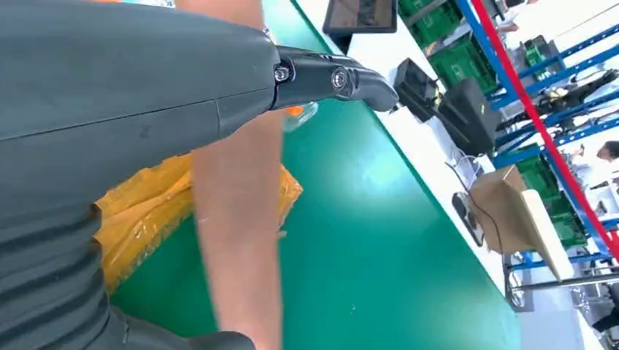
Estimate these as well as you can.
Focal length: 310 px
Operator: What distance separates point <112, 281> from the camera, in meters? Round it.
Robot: 0.27 m.
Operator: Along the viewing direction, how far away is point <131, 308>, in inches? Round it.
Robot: Point <131, 308> sits about 11 in away.
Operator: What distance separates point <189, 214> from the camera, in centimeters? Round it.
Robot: Depth: 34 cm.
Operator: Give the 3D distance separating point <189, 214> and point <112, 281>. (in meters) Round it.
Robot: 0.10 m
